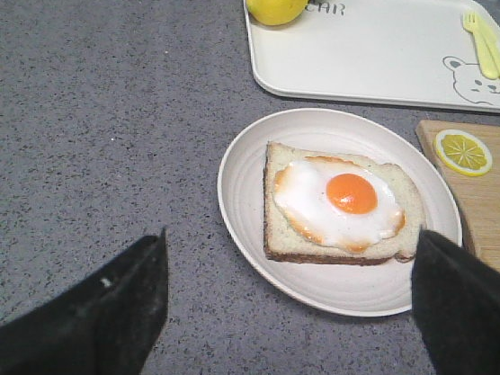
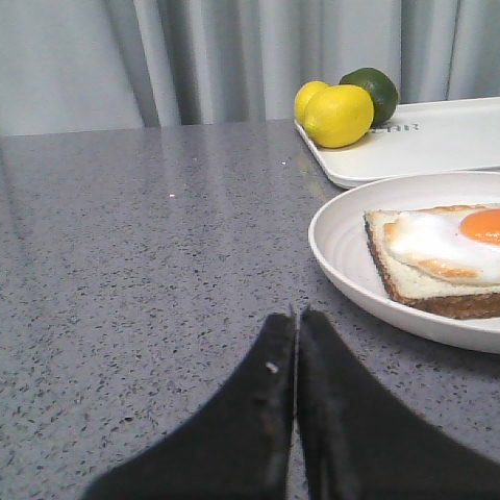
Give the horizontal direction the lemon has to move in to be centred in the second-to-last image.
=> Left
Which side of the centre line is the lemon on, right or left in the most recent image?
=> Right
